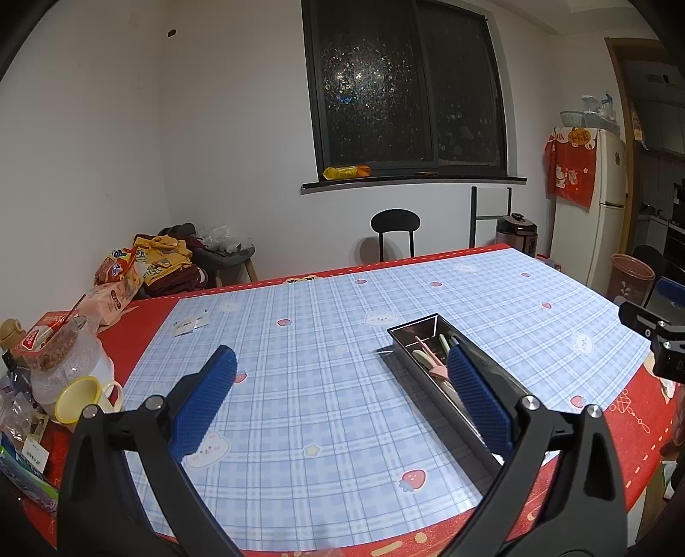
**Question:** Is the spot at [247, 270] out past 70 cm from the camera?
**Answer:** yes

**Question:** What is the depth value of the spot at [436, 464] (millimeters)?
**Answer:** approx. 215 mm

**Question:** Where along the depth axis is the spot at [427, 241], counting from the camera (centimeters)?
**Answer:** approx. 154.8 cm

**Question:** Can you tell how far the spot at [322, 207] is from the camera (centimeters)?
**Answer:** approx. 136.3 cm

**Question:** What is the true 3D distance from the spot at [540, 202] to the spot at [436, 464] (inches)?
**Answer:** approx. 84.7 in

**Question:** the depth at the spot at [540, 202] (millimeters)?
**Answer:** approx. 1587 mm

